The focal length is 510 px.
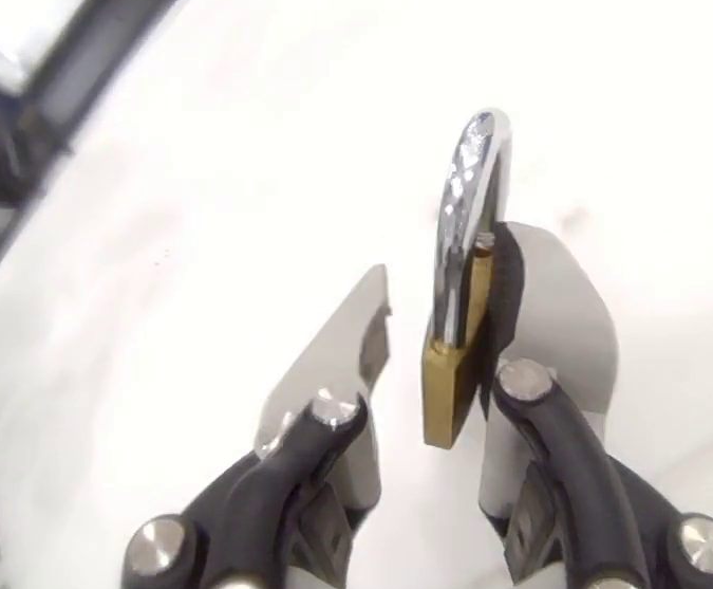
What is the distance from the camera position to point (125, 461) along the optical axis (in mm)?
272

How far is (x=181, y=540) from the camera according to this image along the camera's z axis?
7.3 centimetres

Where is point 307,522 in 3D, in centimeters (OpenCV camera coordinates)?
(-0.7, 3.3, 7.7)

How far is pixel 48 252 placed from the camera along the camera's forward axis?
0.40m

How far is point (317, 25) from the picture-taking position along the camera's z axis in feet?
0.93

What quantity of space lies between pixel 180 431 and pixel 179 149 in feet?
0.57

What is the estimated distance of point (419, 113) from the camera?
217 mm

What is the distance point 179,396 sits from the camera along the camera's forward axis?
260 millimetres

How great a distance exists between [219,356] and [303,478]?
18.2 cm

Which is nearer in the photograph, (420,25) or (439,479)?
(439,479)

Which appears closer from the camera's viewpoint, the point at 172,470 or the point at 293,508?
the point at 293,508

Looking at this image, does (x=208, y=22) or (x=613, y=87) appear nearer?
(x=613, y=87)

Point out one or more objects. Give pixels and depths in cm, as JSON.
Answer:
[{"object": "silver shackle", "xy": [468, 194], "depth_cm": 9.4}, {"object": "brass padlock", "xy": [451, 387], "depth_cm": 9.5}]

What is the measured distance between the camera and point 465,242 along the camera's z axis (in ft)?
0.31

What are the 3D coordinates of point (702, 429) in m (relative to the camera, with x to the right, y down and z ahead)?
(0.092, 0.037, 0.123)

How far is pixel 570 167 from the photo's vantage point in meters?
0.17

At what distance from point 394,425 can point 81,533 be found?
0.637ft

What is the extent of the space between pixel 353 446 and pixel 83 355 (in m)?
0.29
